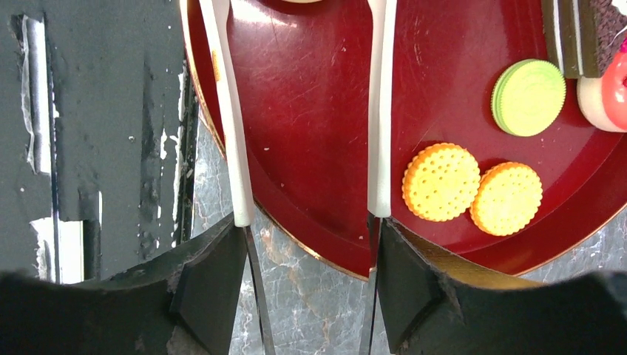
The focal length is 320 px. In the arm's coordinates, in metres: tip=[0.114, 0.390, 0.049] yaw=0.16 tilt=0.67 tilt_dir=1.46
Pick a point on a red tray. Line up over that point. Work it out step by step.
Red tray: pixel (299, 44)
Going straight down, the gripper lands at: (295, 191)
Error right in the picture ≈ 0.003 m
Error up in the picture ≈ 0.080 m
Picture right, in the arm's axes = (cos(yaw), sin(yaw)) = (cos(0.16), sin(0.16)) = (0.987, 0.159)
Picture up, in the arm's axes = (-sin(yaw), cos(yaw)) = (-0.159, 0.987)
Move = error right * picture right + error up * picture up = 0.003 * (0.987, 0.159) + 0.080 * (-0.159, 0.987) = (-0.010, 0.079) m
Target = tip + move = (0.114, 0.390) + (-0.010, 0.079) = (0.104, 0.469) m
Distance to move = sqrt((-0.010)^2 + 0.079^2) = 0.080 m
Already lined up (within 0.02 m)? 0.080 >= 0.02, so no
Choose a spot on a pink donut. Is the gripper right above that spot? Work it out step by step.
Pink donut: pixel (602, 92)
Going straight down, the gripper lands at: (295, 191)
Error right in the picture ≈ 0.174 m
Error up in the picture ≈ 0.055 m
Picture right, in the arm's axes = (cos(yaw), sin(yaw)) = (cos(0.16), sin(0.16)) = (0.987, 0.159)
Picture up, in the arm's axes = (-sin(yaw), cos(yaw)) = (-0.159, 0.987)
Move = error right * picture right + error up * picture up = 0.174 * (0.987, 0.159) + 0.055 * (-0.159, 0.987) = (0.163, 0.082) m
Target = tip + move = (0.114, 0.390) + (0.163, 0.082) = (0.277, 0.472) m
Distance to move = sqrt(0.163^2 + 0.082^2) = 0.182 m
Lined up (within 0.02 m)? 0.182 >= 0.02, so no
